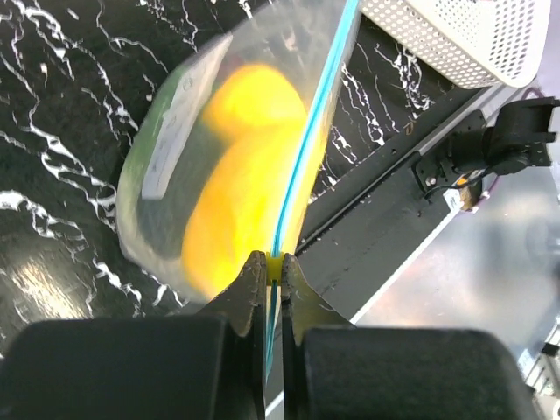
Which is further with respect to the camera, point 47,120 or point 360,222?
point 360,222

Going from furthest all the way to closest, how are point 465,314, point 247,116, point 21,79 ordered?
point 465,314
point 21,79
point 247,116

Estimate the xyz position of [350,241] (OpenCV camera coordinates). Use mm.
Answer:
(93, 37, 458)

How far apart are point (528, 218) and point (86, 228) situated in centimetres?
75.8

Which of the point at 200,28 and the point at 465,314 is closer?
the point at 200,28

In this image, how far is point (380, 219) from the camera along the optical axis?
0.483 meters

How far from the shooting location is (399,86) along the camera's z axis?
1.667 ft

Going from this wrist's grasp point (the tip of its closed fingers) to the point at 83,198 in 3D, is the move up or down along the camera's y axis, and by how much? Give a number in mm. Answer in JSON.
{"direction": "up", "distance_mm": 33}

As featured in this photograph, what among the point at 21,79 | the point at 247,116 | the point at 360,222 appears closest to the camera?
the point at 247,116

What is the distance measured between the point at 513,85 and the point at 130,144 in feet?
1.753

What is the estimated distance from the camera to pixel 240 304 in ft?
0.284

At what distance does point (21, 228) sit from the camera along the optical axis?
29.5 centimetres

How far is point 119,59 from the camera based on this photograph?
13.06 inches

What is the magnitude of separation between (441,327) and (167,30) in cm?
55.7

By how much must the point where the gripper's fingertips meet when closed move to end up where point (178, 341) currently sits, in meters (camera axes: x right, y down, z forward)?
(-0.008, -0.007, -0.116)

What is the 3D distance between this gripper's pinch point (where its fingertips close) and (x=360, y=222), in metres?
0.337

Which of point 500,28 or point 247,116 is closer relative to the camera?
point 247,116

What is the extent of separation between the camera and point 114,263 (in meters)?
0.329

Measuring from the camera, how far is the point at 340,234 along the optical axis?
0.451 m

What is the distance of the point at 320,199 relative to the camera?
0.443 m

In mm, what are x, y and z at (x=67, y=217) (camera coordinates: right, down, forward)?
(-197, 4, 311)

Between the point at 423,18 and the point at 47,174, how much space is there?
0.455 metres

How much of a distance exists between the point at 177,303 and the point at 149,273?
0.142 ft

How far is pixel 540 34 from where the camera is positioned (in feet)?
1.759

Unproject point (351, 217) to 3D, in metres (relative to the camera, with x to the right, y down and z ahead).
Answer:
(0.094, 0.006, 0.460)

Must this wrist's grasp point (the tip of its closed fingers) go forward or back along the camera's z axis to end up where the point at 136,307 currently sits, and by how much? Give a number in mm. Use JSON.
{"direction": "forward", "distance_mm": 189}

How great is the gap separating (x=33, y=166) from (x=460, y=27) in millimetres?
645
